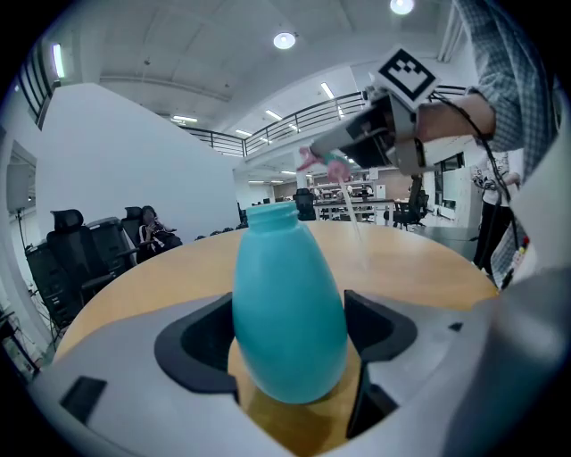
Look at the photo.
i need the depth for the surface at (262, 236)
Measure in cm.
7.2 centimeters
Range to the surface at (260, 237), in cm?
7.2 centimeters
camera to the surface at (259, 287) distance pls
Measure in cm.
6.7 centimeters
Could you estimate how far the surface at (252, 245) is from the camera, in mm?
73 millimeters
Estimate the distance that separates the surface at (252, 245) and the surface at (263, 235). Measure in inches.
0.3 inches
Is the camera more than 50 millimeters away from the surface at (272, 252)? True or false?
true
